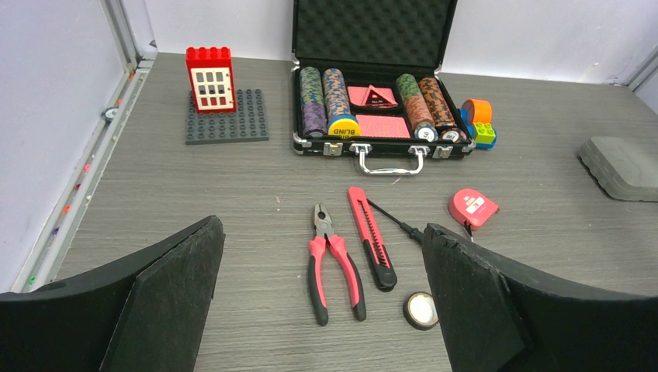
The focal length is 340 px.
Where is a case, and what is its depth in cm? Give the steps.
Position in the image: (378, 39)
Endpoints: (293, 87), (445, 87)
Apparent size = 445 - 293 = 152 px
Physical size: about 29.7 cm
Distance = focal length * physical size / apparent size = 340 * 29.7 / 152 = 66.4 cm
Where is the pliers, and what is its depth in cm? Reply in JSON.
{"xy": [325, 239], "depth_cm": 43.1}
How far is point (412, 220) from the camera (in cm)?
48.0
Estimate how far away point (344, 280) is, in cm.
41.0
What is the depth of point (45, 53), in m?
0.447
